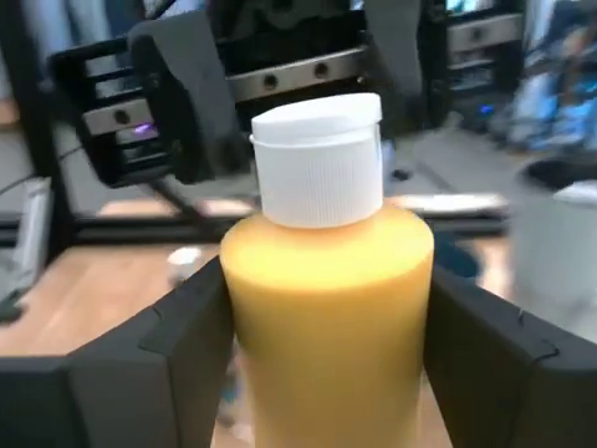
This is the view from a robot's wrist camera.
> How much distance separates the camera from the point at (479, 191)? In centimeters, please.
325.4
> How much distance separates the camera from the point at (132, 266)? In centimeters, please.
55.5
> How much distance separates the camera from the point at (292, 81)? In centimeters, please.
15.7
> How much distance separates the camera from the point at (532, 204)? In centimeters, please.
32.5
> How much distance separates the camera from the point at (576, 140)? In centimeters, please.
391.2
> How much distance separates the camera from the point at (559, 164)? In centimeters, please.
36.6
